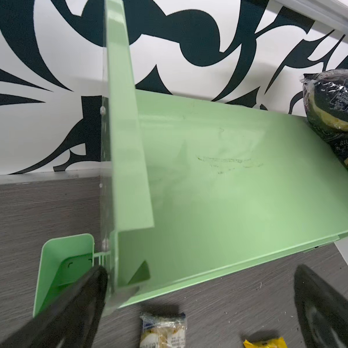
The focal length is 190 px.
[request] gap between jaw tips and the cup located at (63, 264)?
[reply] Distance is 33.5 cm.
